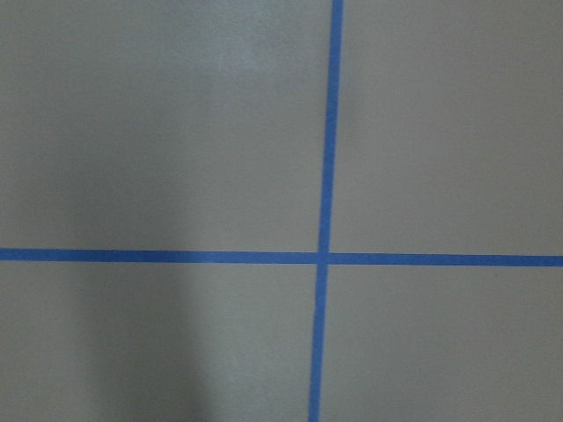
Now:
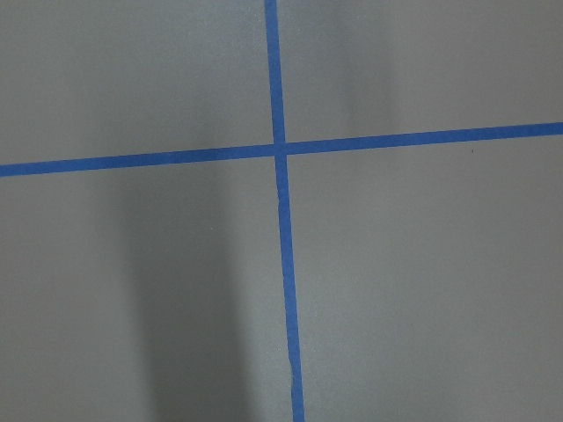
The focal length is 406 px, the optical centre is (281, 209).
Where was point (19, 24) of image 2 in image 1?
[58, 103]
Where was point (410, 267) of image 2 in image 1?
[424, 378]
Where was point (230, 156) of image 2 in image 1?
[265, 260]
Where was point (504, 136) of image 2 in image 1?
[518, 264]
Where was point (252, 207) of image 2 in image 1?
[282, 311]
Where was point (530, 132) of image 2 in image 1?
[540, 262]
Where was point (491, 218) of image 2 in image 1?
[500, 337]
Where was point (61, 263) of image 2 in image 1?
[76, 354]
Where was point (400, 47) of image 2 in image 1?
[436, 173]
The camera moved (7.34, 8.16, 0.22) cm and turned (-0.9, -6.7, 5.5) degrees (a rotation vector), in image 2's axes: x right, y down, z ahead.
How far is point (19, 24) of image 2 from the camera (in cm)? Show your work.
In image 1: (58, 103)
Lens distortion: small
With the camera's turn undone = (58, 103) rotated by (0.9, 6.7, -5.5) degrees = (107, 121)
Shift in y = 121 − 24 = 97 px
Pixels from centre = 121 − 209 = -88 px
Depth = (focal length × move down − pixels from centre × move ahead) / shift = (406 × 8.16 − (-88) × 0.22) / 97 = (3312.96 − (-19.36)) / 97 = 3332.32 / 97 = 34.4 cm
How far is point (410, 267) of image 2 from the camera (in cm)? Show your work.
In image 1: (424, 378)
Lens distortion: small
With the camera's turn undone = (424, 378) rotated by (0.9, 6.7, -5.5) degrees = (495, 362)
Shift in y = 362 − 267 = 95 px
Pixels from centre = 362 − 209 = 153 px
Depth = (focal length × move down − pixels from centre × move ahead) / shift = (406 × 8.16 − 153 × 0.22) / 95 = (3312.96 − 33.66) / 95 = 3279.3 / 95 = 34.5 cm
